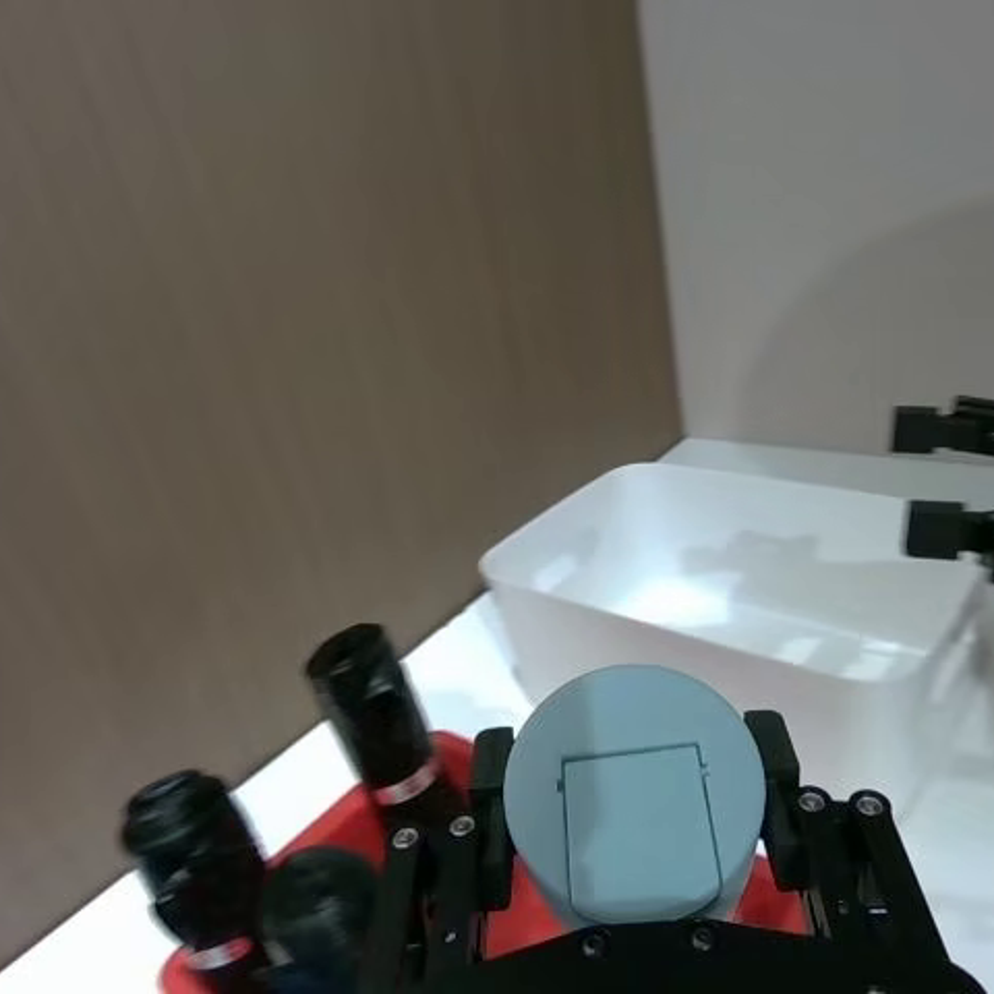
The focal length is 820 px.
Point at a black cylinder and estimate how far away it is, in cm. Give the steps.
Location: (187, 837)
Endpoints: (153, 911), (261, 862)
Size in pixels = √((261 - 153)² + (911 - 862)²) = 119 px
Actual size ≈ 4.4 cm
Distance from the camera = focal length · actual size / size in pixels = 820 · 4.4 / 119 = 30.3 cm
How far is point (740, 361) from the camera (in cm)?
91.3
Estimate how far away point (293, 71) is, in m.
0.525
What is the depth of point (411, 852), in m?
0.154
